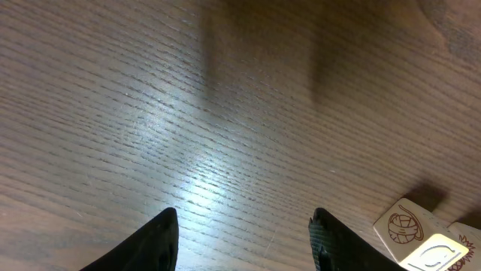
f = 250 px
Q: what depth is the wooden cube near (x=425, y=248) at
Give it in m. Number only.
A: 0.136
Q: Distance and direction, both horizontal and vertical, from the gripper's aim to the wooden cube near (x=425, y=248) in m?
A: 0.104 to the right; 0.045 down
